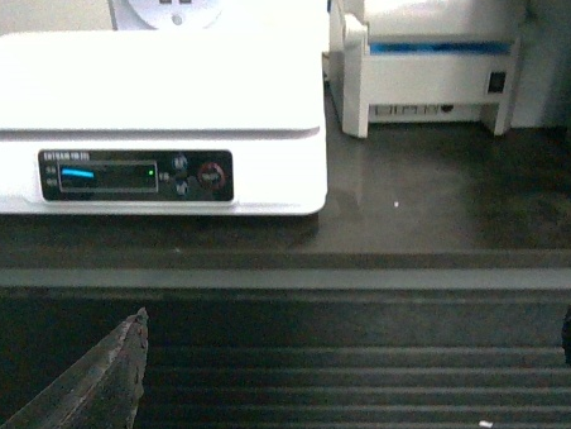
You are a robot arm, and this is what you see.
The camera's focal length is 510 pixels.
measured distance the surface at 5,309 to the grey-and-blue printer at 432,39 ... 17 inches
the grey-and-blue printer at 432,39 depth estimate ... 19 inches
straight-line distance the surface at 198,8 to the surface at 438,404 ... 20 inches
range the surface at 553,257 to the surface at 6,290 ... 15 inches
farther of the surface at 462,38 and the surface at 0,222 ... The surface at 462,38
